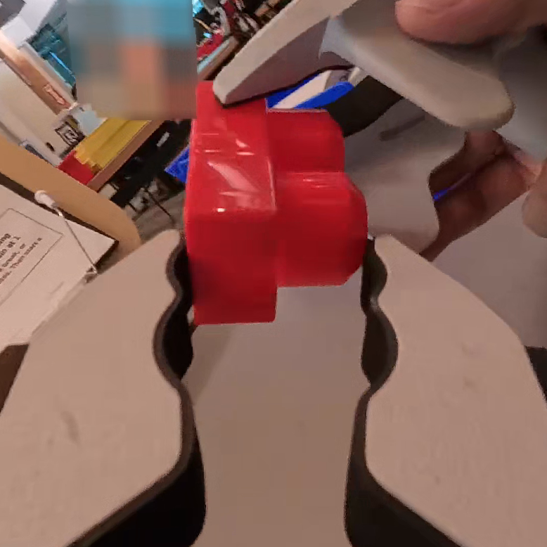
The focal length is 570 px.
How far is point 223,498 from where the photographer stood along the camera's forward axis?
295mm

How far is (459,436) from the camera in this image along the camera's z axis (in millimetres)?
75

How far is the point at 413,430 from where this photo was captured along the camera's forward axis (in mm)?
77

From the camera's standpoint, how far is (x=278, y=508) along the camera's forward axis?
0.853 feet
